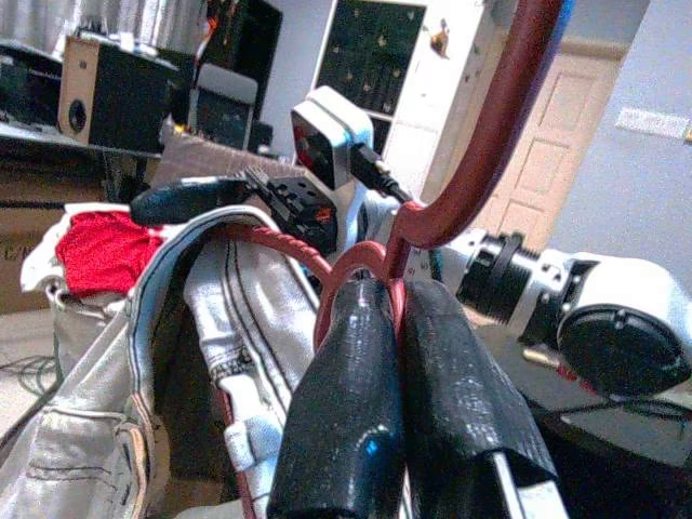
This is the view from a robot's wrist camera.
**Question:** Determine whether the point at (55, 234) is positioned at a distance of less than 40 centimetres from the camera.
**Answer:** no

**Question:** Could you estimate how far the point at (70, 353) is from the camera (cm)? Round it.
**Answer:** 65 centimetres

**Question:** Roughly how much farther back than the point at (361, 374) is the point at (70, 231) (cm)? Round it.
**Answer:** 60 centimetres

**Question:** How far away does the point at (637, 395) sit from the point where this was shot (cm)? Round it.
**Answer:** 27 centimetres

